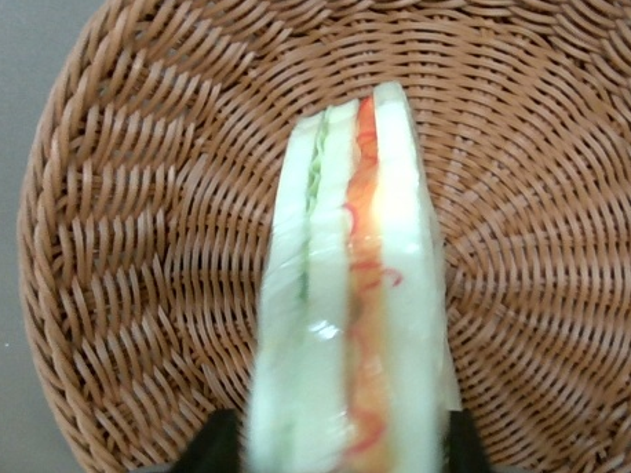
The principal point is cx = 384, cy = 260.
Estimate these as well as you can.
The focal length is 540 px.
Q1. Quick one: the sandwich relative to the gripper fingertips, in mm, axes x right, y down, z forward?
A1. [2, -35, -11]

